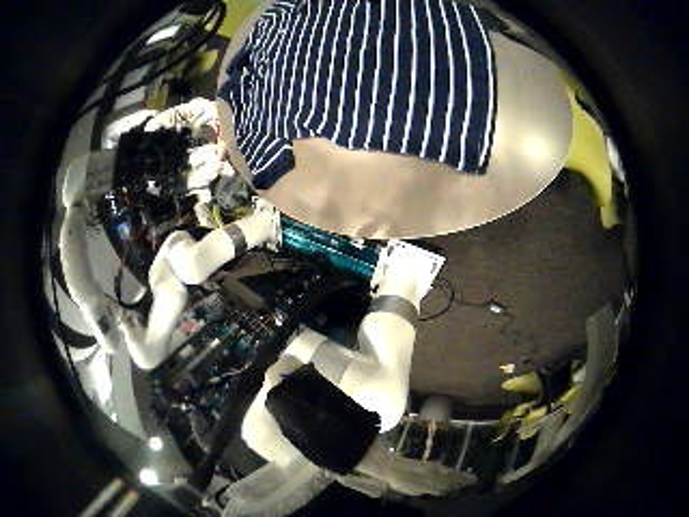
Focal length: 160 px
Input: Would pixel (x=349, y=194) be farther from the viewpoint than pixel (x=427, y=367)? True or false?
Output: false
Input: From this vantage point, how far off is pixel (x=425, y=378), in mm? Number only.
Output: 1646
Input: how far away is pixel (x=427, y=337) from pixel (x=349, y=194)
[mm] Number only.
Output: 1603
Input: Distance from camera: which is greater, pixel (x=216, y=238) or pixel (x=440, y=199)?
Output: pixel (x=216, y=238)
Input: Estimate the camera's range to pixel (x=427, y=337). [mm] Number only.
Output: 1331
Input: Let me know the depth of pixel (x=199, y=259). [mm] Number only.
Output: 313
